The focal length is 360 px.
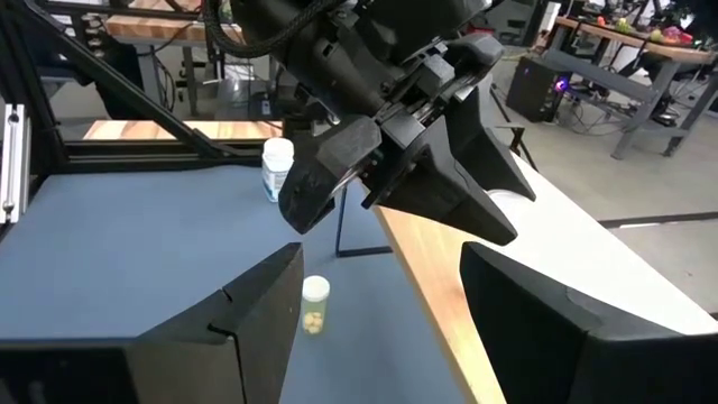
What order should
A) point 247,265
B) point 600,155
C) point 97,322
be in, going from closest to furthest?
point 97,322
point 247,265
point 600,155

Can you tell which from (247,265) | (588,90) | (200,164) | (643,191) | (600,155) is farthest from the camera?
(588,90)

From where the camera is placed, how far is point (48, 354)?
3.4cm

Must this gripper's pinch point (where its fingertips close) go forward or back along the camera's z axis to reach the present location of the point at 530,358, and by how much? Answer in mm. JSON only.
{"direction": "back", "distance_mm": 36}

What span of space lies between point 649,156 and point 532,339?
3.657 meters

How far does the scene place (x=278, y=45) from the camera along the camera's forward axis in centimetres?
19.7

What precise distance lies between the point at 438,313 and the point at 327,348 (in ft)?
0.559

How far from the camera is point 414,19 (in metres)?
0.164

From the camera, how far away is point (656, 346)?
0.047 meters

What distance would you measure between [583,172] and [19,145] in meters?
2.863

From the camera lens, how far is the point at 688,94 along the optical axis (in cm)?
298.4

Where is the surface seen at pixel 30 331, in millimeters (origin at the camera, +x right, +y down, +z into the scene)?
(-294, 121, 327)

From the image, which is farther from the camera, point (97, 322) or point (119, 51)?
point (119, 51)

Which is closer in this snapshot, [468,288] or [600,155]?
[468,288]

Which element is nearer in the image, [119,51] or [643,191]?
[119,51]

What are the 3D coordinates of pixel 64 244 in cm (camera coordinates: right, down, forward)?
(-33.7, 5.3, 41.6)

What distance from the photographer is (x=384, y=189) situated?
183 mm

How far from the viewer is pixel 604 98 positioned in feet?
10.146

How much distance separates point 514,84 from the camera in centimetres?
328.7

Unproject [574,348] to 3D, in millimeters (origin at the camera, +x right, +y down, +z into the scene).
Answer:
(37, 25, 61)

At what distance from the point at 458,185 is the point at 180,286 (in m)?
0.334

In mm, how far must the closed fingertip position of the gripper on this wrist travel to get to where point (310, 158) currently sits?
50

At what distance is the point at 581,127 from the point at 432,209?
3.644 m

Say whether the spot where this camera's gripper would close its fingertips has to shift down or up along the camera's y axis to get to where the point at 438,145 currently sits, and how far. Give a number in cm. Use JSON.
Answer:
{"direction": "up", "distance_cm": 4.3}

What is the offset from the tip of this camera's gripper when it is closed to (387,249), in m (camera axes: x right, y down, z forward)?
(0.030, 0.049, 0.368)

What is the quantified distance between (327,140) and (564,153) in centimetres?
306.1

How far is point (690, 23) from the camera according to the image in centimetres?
281.2
